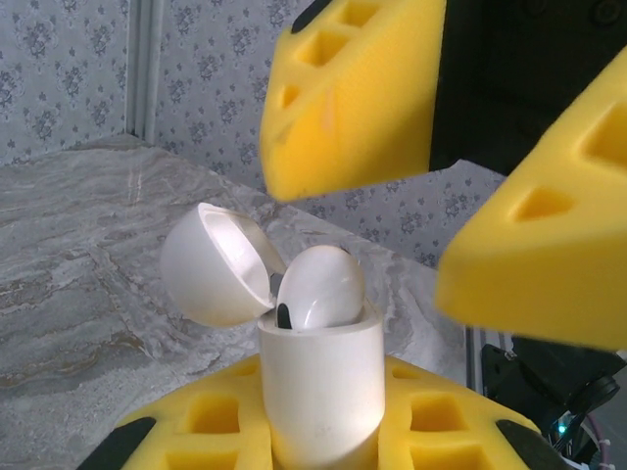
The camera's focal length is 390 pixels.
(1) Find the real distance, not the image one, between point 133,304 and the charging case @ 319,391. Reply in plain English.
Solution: Point 133,304 and the charging case @ 319,391 sit about 41.7 cm from each other.
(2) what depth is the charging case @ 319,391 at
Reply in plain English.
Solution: The range from the camera to the charging case @ 319,391 is 5.6 cm.
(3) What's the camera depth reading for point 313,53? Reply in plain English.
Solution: Along the camera's viewing axis, point 313,53 is 8.2 cm out.
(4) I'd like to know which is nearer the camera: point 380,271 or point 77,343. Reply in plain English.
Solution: Between point 380,271 and point 77,343, the one closer to the camera is point 77,343.
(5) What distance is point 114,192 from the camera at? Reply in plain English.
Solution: The camera is separated from point 114,192 by 57.9 cm.
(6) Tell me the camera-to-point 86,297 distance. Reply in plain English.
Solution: Measured from the camera, point 86,297 is 40.9 cm away.
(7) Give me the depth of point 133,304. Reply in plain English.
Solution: Point 133,304 is at a depth of 42.0 cm.
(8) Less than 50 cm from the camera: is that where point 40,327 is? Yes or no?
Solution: Yes.
